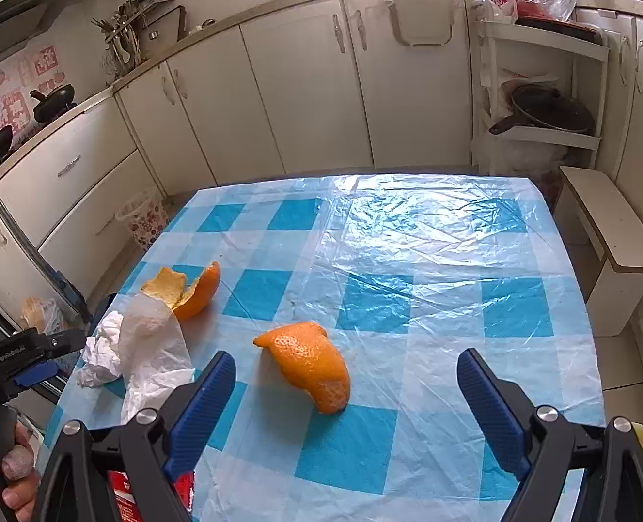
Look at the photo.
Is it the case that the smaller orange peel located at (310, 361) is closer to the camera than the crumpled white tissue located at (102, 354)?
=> Yes.
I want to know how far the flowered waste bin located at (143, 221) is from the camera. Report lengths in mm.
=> Its depth is about 1059 mm.
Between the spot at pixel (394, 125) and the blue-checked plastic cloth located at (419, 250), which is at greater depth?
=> The spot at pixel (394, 125), it's more distant.
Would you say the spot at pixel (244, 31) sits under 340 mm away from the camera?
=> No.
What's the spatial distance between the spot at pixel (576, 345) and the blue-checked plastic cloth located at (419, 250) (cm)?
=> Around 15.9 cm, point to point.
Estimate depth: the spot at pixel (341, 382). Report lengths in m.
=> Approximately 0.179 m.
